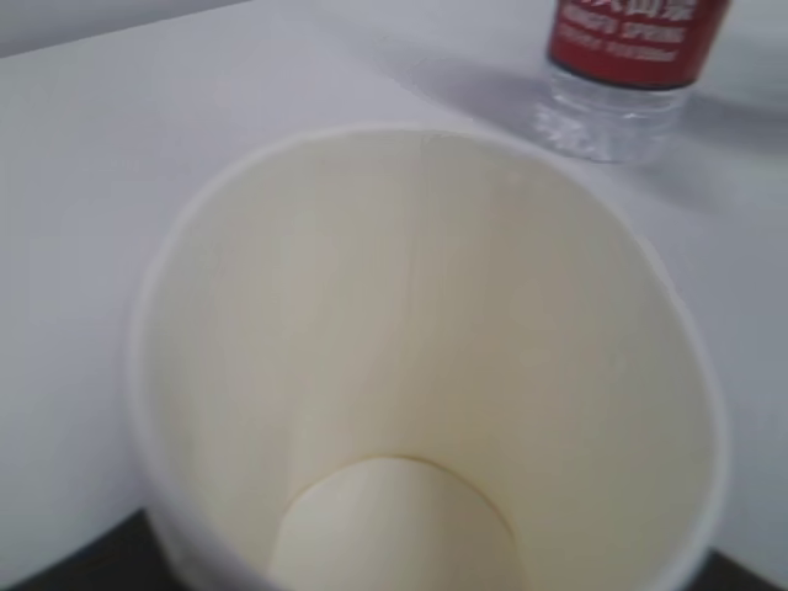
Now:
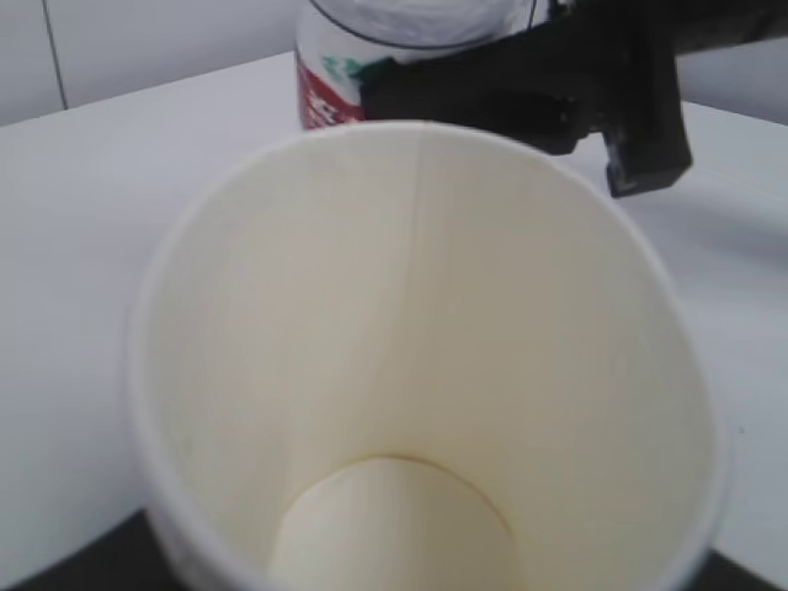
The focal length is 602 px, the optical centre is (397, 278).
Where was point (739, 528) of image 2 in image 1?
out of view
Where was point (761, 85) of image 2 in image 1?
out of view
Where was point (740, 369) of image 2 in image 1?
out of view
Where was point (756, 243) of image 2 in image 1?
out of view
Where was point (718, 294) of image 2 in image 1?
out of view
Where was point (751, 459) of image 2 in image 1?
out of view
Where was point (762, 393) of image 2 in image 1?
out of view
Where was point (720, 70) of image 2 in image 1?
out of view
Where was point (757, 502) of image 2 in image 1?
out of view
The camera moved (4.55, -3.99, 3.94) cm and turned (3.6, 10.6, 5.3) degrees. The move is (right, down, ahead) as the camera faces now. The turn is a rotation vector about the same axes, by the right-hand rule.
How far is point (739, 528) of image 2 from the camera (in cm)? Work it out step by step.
Match in image 1: out of view, so can't triangulate
Depth by eye ≈ 24.1 cm
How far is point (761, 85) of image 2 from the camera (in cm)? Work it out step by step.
Match in image 1: out of view, so can't triangulate
Depth by eye ≈ 69.7 cm
